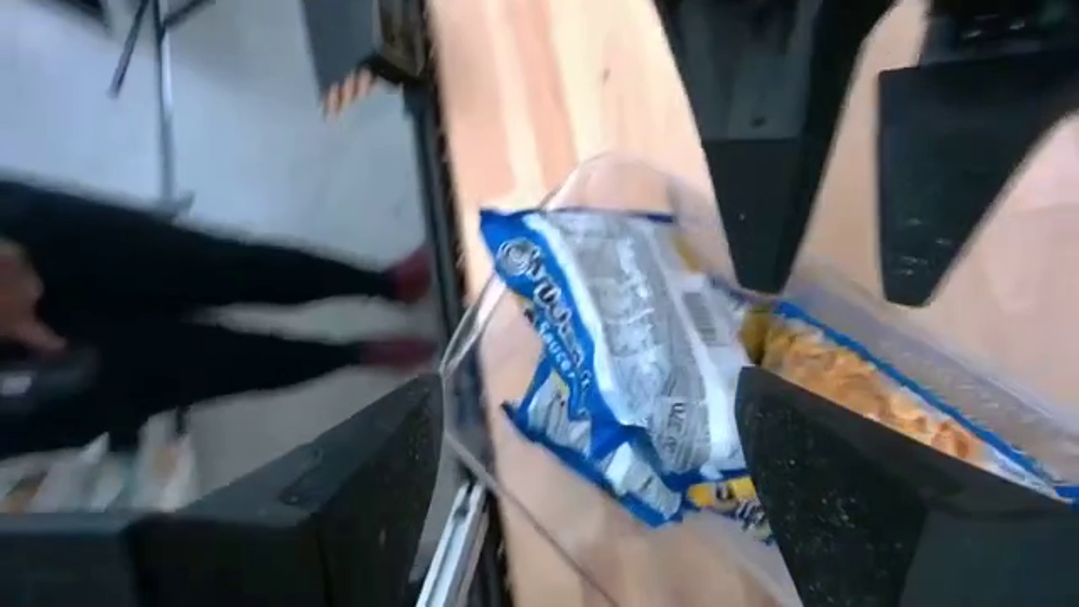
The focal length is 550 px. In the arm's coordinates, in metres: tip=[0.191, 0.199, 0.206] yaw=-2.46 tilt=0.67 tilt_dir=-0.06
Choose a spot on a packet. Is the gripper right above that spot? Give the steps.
Packet: pixel (634, 319)
Going straight down, the gripper lands at: (700, 375)
Gap right in the picture ~ -0.019 m
Gap up in the picture ~ 0.019 m
Picture right, in the arm's axes = (cos(yaw), sin(yaw)) = (cos(-2.46), sin(-2.46)) = (-0.777, -0.630)
Picture up, in the arm's axes = (-sin(yaw), cos(yaw)) = (0.630, -0.777)
Move = gap right * picture right + gap up * picture up = -0.019 * (-0.777, -0.630) + 0.019 * (0.630, -0.777) = (0.027, -0.003) m
Target = tip + move = (0.191, 0.199) + (0.027, -0.003) = (0.218, 0.196) m
Distance to move = sqrt(0.027**2 + (-0.003)**2) = 0.027 m
Lined up (within 0.02 m)? 0.027 >= 0.02, so no
